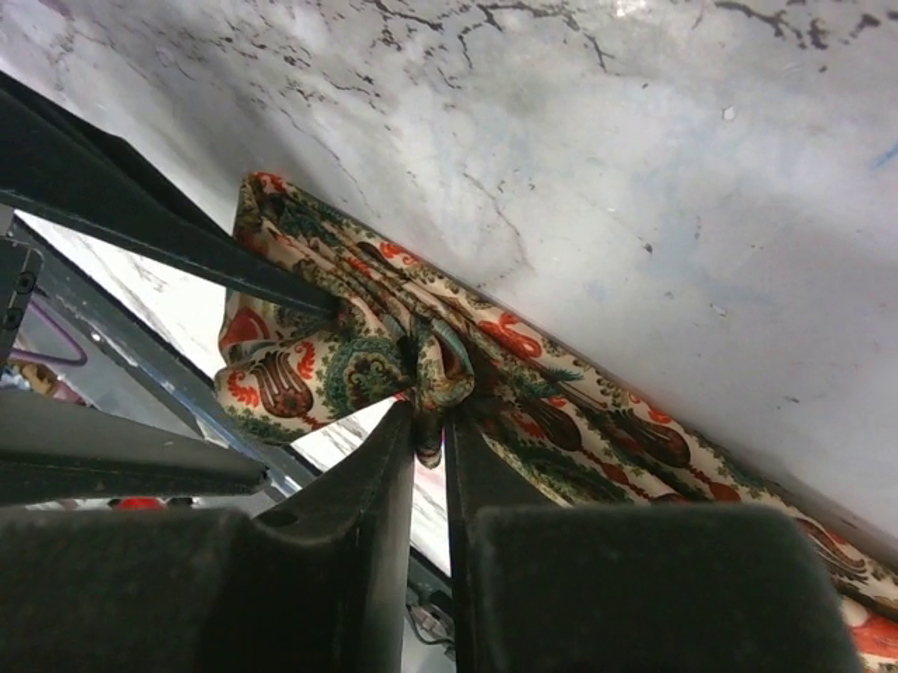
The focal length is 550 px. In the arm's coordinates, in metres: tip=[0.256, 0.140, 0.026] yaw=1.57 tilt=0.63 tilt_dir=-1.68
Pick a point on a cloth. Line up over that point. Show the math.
Cloth: pixel (413, 332)
Spot straight below the gripper: (460, 379)
Offset right in the image ≈ -0.005 m
Offset up in the image ≈ 0.026 m
Image right, in the arm's axes = (cos(yaw), sin(yaw)) = (cos(1.57), sin(1.57)) = (0.001, 1.000)
Image up, in the arm's axes = (-sin(yaw), cos(yaw)) = (-1.000, 0.001)
Move = offset right · image right + offset up · image up = -0.005 · (0.001, 1.000) + 0.026 · (-1.000, 0.001) = (-0.026, -0.005) m
Target = tip + move = (0.256, 0.140) + (-0.026, -0.005) = (0.230, 0.135) m
Distance to move = √((-0.026)² + (-0.005)²) = 0.026 m
Lined up before moving (within 0.02 m)? 0.026 ≥ 0.02, so no
